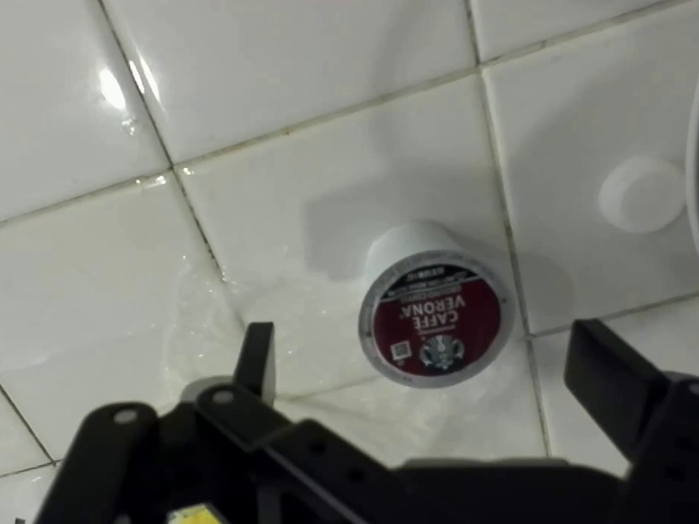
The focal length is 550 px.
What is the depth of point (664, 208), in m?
0.20
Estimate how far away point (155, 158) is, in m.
0.19
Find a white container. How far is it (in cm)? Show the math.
Position in the image: (437, 312)
Endpoints: (376, 367), (472, 256)
Size in pixels = √((472 - 376)² + (367 - 256)²) = 147 px
True size ≈ 4.8 cm
Depth = focal length · true size / size in pixels = 550 · 4.8 / 147 = 18.0 cm
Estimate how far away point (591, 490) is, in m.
0.09
